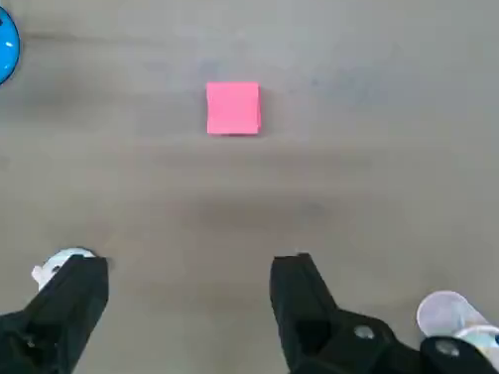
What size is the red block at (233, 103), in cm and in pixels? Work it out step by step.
Actual size ~ 6.3 cm
Opposite edges: (233, 81), (233, 135)
Size in pixels = 135 - 81 = 54 px
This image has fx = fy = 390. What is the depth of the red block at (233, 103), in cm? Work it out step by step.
Depth = focal length * actual size / size in pixels = 390 * 6.3 / 54 = 45.5 cm
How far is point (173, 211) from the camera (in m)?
0.597
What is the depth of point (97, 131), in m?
0.588
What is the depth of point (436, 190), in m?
0.566
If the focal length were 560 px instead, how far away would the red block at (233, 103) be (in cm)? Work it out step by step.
Depth = focal length * actual size / size in pixels = 560 * 6.3 / 54 = 65.3 cm
